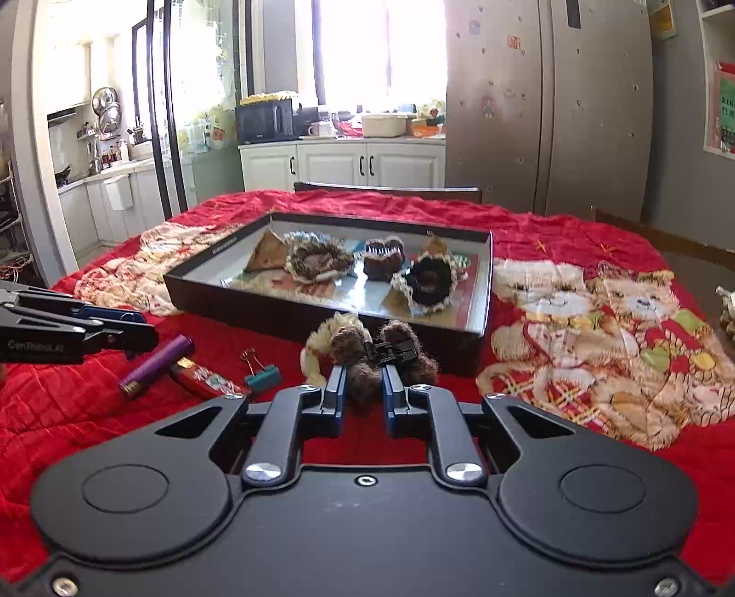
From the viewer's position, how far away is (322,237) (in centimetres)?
44.5

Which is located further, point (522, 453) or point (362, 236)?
point (362, 236)

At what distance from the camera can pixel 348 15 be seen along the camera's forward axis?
1815mm

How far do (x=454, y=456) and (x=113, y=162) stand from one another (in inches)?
163.06

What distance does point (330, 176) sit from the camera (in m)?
1.945

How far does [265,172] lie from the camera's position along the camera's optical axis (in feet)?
6.805

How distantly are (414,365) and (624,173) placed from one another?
1492 mm

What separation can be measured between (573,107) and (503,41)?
0.385 metres

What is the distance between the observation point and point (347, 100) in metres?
2.127

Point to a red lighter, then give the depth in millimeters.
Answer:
[202,377], 237 millimeters

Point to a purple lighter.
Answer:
[156,359]

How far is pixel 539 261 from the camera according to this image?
40.6 cm

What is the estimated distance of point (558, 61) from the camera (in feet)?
3.165

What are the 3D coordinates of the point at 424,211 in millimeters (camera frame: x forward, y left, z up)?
(593, -105, 138)

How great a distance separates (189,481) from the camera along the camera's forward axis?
0.159 feet

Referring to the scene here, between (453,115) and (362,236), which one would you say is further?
(453,115)

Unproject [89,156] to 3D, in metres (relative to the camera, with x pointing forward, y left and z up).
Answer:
(2.755, 3.180, 1.531)

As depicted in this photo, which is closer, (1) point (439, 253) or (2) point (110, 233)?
(1) point (439, 253)

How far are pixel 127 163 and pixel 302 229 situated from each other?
3.386 meters
